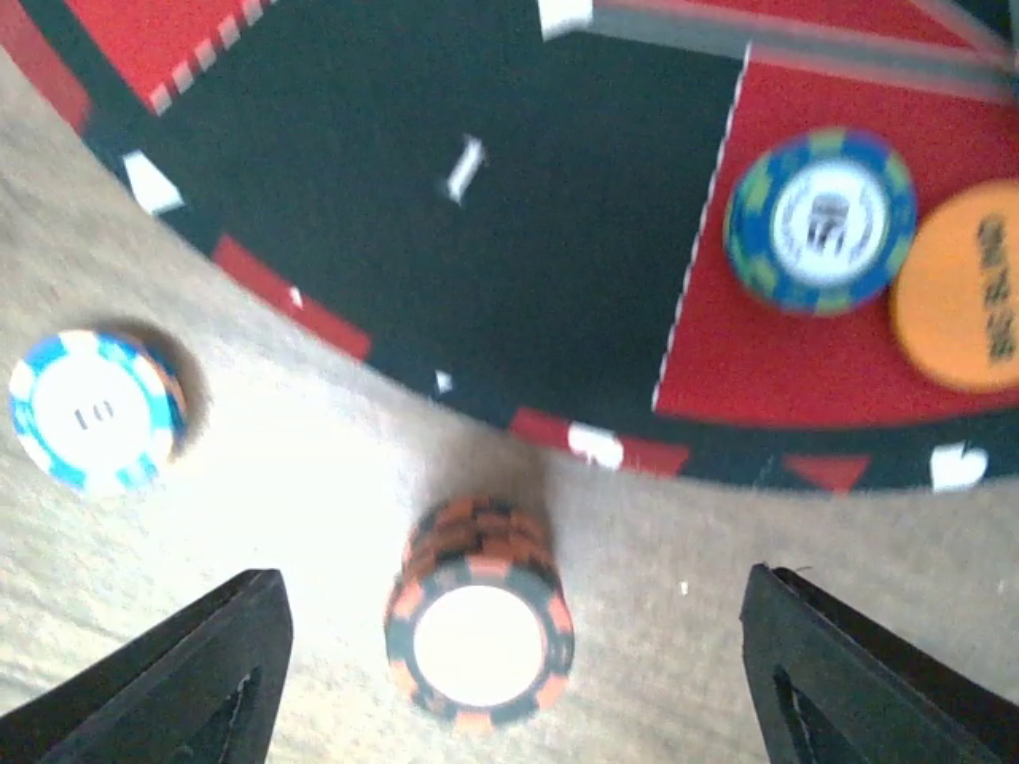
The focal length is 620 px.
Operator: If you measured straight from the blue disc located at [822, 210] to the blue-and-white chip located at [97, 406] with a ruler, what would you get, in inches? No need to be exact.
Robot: ~7 in.
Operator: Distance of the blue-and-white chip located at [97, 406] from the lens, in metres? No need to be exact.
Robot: ~0.15 m.
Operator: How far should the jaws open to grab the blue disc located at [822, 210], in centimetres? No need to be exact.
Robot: ~4 cm.
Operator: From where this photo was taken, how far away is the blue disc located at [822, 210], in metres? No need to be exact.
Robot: ~0.14 m.
